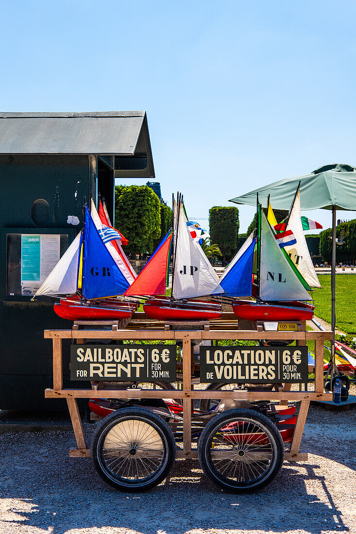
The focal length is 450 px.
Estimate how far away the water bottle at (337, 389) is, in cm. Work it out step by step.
Edge pixels: (337, 378), (336, 404)
Real size ≈ 33.6 cm
Size in pixels = √((337 - 336)² + (404 - 378)²) = 26 px
Distance from the camera = focal length × real size / size in pixels = 450 × 33.6 / 26 = 581.5 cm
